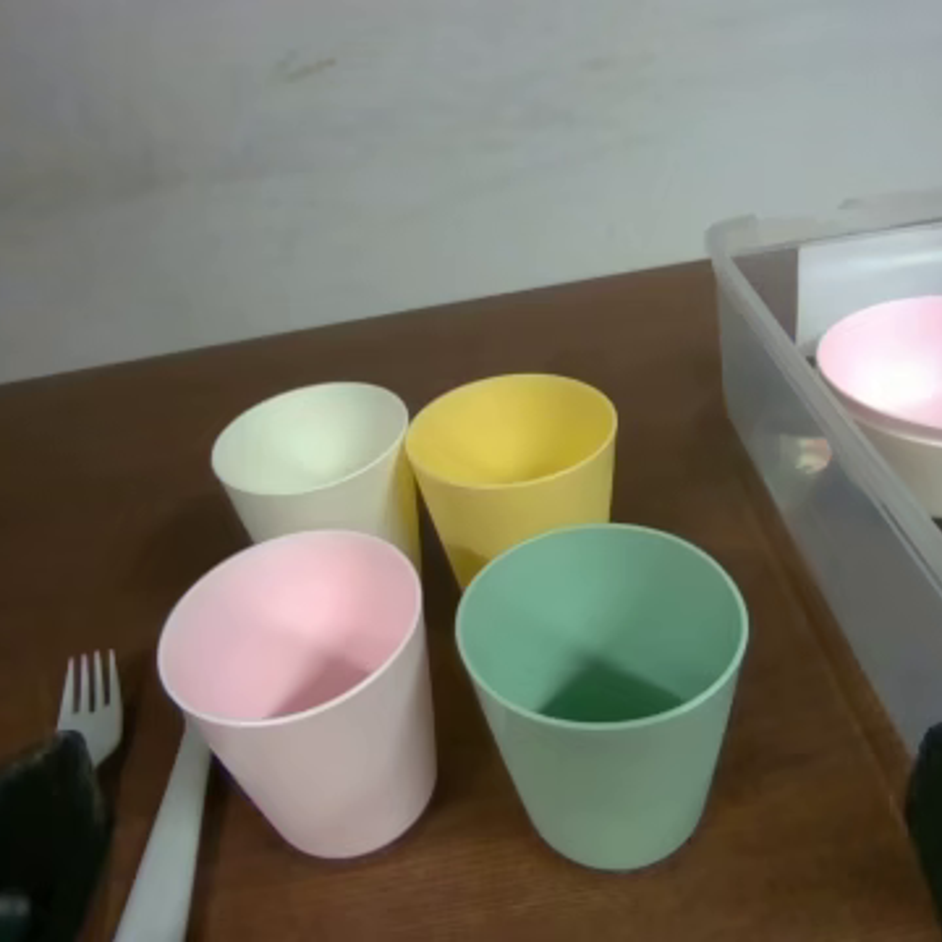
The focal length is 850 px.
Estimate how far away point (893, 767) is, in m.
0.272
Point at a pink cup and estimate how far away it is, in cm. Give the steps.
Pixel: (294, 676)
Opposite edges: (282, 536), (310, 852)
Size in pixels = sqrt((310 - 282)**2 + (852 - 536)**2) = 317 px
Actual size ~ 9.7 cm
Depth = focal length * actual size / size in pixels = 850 * 9.7 / 317 = 26.0 cm
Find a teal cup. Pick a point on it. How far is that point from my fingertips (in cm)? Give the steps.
Where the fingertips would meet: at (507, 774), depth ~ 9.5 cm
Teal cup: at (603, 610), depth ~ 26.8 cm
Forward = object depth - fingertip depth = 26.8 - 9.5 = 17.3 cm
Right of the fingertips ~ 2.8 cm
Down from the fingertips ~ 1.0 cm
Distance = sqrt(forward**2 + right**2 + down**2) = sqrt(17.3**2 + 2.8**2 + 1.0**2) = 17.6 cm
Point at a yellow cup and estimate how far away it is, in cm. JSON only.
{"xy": [516, 433], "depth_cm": 34.6}
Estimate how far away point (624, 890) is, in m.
0.250
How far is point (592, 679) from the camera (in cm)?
28.3
